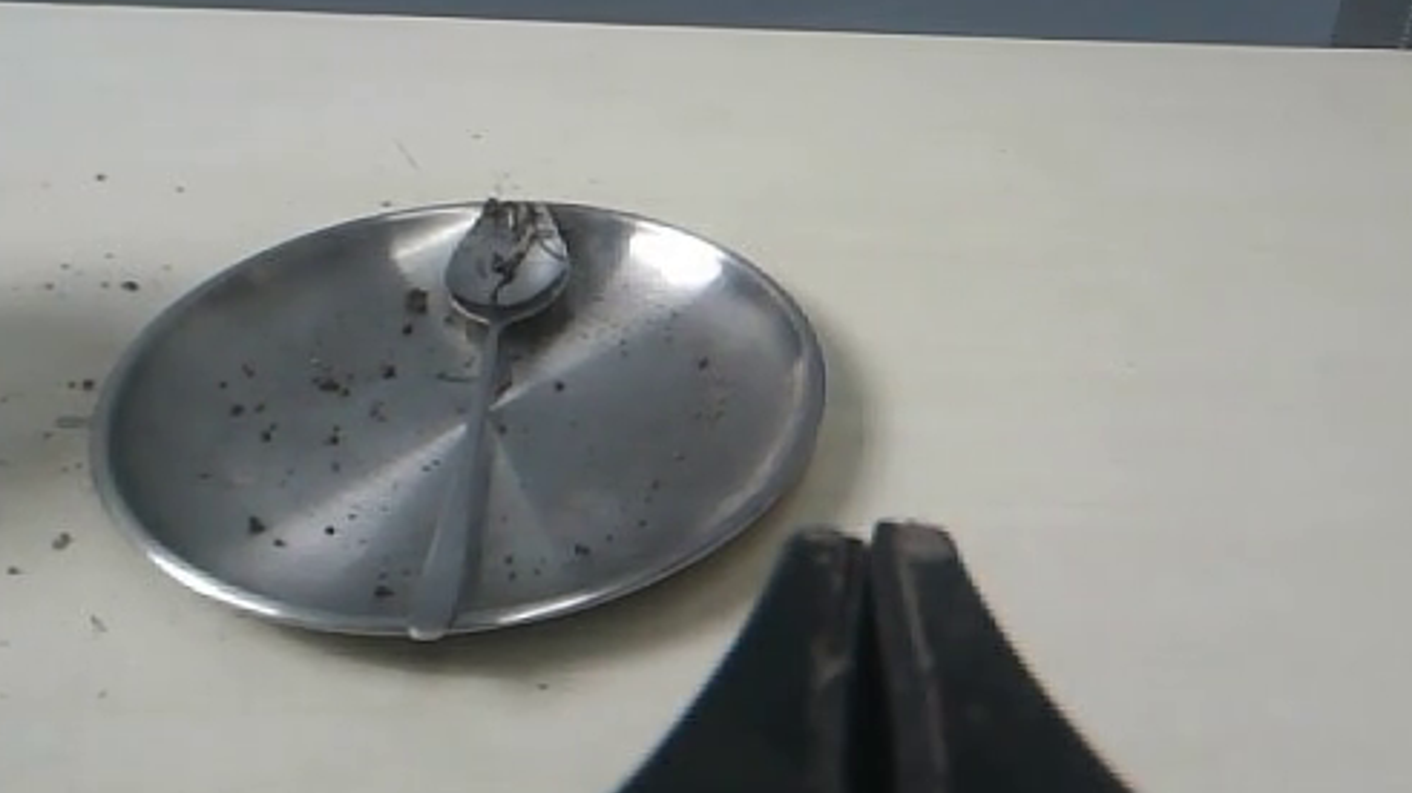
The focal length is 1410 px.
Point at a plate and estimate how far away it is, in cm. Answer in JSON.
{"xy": [651, 415], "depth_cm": 42.6}
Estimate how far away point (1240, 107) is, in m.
0.644
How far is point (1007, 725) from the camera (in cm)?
8.4
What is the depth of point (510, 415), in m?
0.423
